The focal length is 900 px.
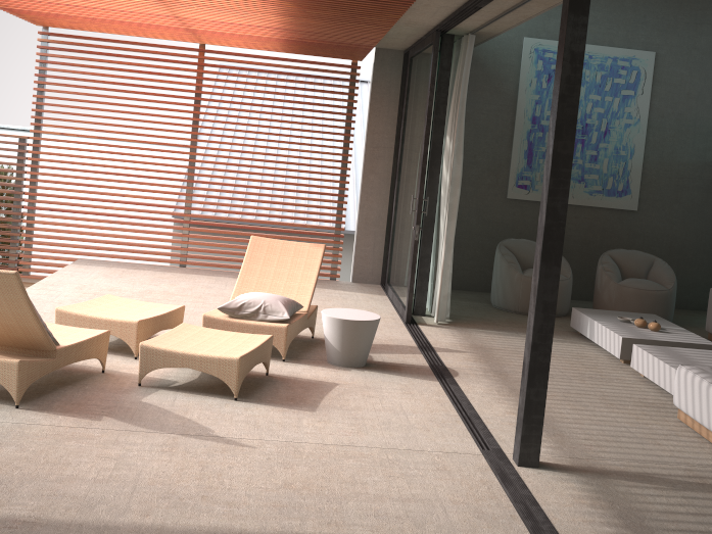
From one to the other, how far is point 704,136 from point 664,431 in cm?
652

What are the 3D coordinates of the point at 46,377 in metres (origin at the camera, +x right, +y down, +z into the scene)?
(-2.05, 0.72, 6.10)

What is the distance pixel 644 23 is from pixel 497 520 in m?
8.60

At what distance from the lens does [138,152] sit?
19.1 m

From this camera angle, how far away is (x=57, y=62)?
10894 mm

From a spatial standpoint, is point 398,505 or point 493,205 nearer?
point 398,505

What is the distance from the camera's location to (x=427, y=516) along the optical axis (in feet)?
14.5

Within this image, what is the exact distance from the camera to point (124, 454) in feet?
15.9

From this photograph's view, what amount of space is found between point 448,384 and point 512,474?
1841mm

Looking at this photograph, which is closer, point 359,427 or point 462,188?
point 359,427

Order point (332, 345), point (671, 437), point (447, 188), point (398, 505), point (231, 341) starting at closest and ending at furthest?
point (398, 505)
point (671, 437)
point (231, 341)
point (332, 345)
point (447, 188)

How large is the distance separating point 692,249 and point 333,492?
8534mm

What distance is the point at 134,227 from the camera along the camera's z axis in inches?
645

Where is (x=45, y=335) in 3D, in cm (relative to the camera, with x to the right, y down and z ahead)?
(-188, 41, 556)

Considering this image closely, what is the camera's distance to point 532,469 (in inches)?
204

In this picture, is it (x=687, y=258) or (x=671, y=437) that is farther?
(x=687, y=258)

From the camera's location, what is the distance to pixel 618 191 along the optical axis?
11.5m

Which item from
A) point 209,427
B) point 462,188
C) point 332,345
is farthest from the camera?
point 462,188

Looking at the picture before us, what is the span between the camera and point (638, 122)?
11416 millimetres

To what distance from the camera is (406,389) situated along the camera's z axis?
6661mm

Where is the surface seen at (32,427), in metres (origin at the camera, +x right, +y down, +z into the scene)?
(-1.79, 0.88, 5.13)

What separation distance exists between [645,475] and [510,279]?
5104 mm

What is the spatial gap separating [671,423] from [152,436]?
11.7 ft
